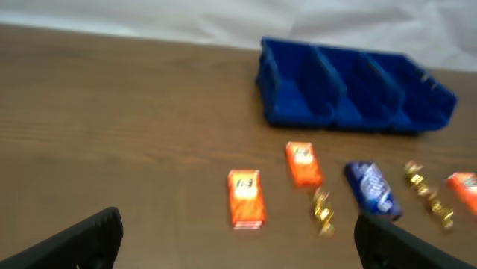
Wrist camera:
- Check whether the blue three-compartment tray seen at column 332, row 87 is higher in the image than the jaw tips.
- Yes
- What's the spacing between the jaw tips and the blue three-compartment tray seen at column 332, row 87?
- 32.8 centimetres
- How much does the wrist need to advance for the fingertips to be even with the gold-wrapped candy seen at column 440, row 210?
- 18.6 centimetres
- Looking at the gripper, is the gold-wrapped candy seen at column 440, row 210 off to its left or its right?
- Right
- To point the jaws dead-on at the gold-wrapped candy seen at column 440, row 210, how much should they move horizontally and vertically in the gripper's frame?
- Right by 26.3 centimetres, then down by 15.7 centimetres
